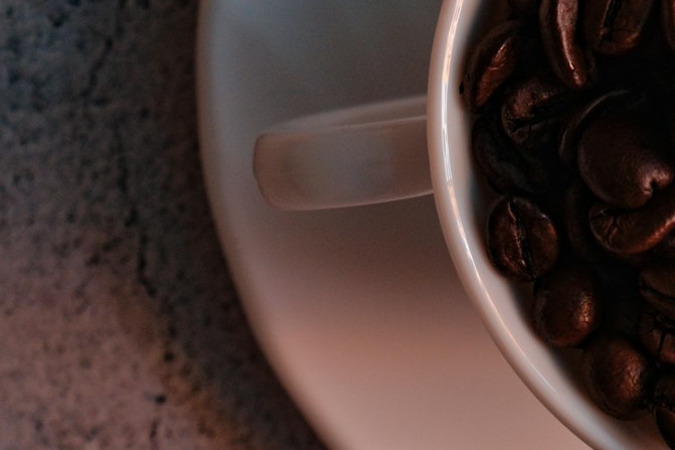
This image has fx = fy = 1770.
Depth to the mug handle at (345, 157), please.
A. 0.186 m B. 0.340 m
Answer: A.
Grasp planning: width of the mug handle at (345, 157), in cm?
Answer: 1.0 cm.
